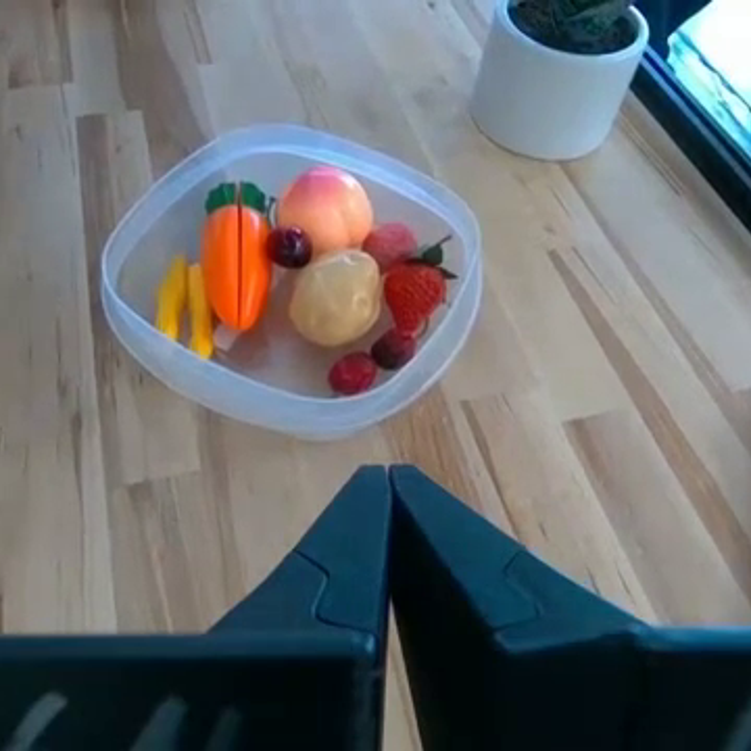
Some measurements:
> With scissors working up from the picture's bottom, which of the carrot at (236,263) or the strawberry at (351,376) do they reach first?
the strawberry
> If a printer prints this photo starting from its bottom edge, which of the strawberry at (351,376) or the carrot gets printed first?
the strawberry
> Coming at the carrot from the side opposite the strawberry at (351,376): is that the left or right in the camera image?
left
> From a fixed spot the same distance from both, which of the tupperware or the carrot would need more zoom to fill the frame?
the carrot
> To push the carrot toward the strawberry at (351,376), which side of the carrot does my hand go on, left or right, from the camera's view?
left
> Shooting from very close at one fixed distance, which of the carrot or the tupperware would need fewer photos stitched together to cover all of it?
the carrot
